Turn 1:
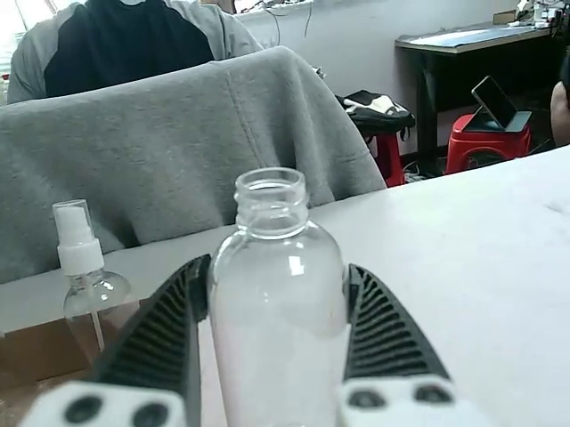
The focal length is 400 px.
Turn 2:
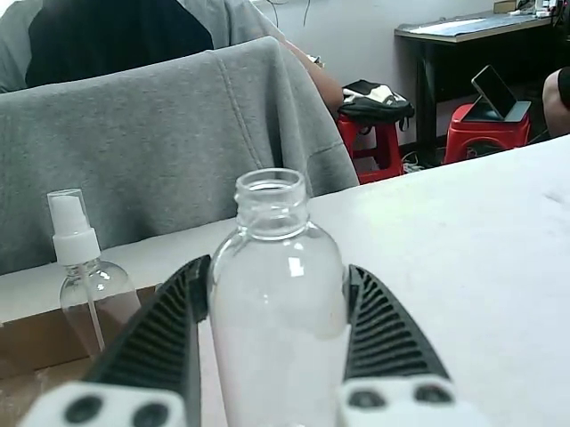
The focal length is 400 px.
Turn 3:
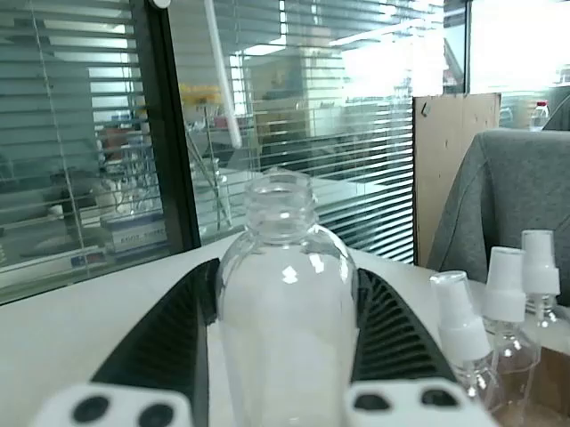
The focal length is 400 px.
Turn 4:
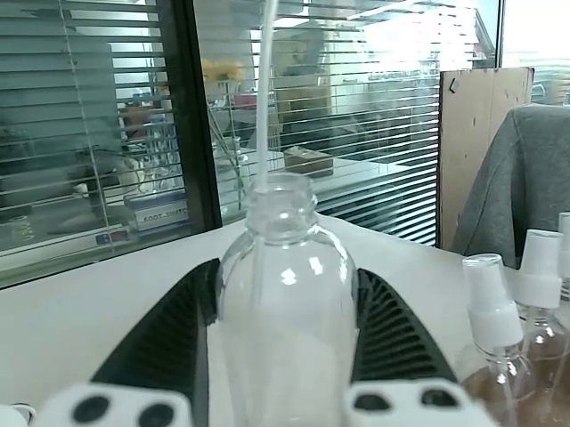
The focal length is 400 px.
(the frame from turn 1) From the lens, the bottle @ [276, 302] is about 12 centimetres away.
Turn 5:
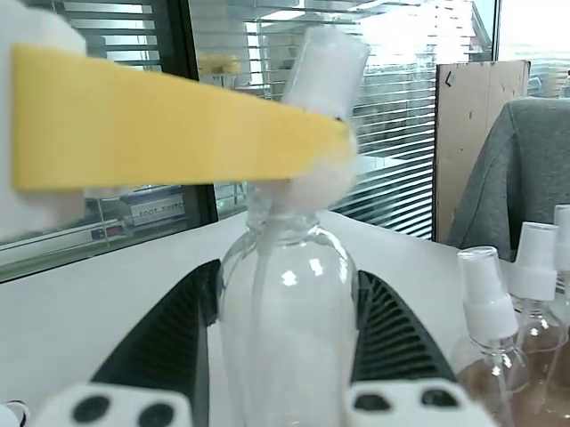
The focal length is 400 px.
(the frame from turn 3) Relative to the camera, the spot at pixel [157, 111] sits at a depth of 74 centimetres.
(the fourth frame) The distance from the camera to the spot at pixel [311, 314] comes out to 12 centimetres.
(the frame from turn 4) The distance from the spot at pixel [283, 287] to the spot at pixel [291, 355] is 2 centimetres.
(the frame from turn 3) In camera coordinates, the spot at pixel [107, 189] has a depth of 74 centimetres.
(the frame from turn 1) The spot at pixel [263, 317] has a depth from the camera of 12 centimetres.
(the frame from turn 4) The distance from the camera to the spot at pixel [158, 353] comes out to 9 centimetres.
